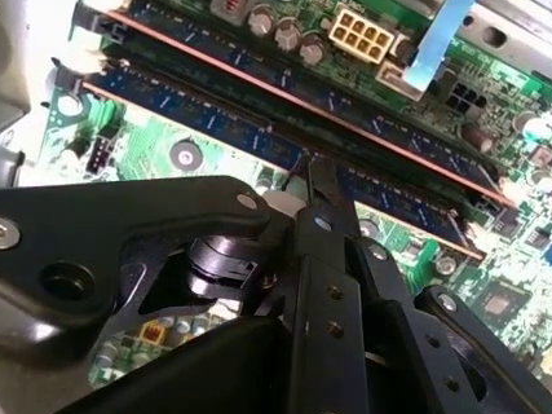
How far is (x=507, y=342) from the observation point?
0.752 feet

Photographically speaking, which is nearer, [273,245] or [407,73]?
[273,245]

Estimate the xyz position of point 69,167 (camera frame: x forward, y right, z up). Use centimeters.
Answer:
(19.5, -7.7, 1.5)

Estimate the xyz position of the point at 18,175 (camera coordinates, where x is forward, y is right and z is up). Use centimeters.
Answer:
(20.3, -10.0, 1.2)

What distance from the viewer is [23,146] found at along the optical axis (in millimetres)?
198

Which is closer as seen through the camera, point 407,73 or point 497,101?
point 407,73

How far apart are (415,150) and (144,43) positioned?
9.2cm

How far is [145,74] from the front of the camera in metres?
0.161

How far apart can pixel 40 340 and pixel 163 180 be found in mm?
45

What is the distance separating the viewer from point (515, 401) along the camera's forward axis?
0.094m

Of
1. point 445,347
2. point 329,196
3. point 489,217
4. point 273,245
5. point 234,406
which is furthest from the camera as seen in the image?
point 489,217

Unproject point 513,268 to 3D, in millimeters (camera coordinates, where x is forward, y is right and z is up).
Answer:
(210, 100, -26)

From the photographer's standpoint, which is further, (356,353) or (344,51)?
(344,51)

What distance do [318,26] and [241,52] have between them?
28 mm

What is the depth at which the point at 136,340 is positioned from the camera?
0.234 metres

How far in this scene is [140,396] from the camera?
6.4 cm

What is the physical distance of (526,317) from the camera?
22.2 cm

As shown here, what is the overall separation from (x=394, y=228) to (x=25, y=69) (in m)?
0.150

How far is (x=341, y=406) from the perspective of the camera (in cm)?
6.7

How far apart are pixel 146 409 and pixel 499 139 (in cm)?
16.1

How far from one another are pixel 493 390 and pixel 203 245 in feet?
0.213

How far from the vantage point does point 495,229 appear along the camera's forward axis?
201 millimetres

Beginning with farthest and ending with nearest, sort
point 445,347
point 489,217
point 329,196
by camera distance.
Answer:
point 489,217 → point 329,196 → point 445,347
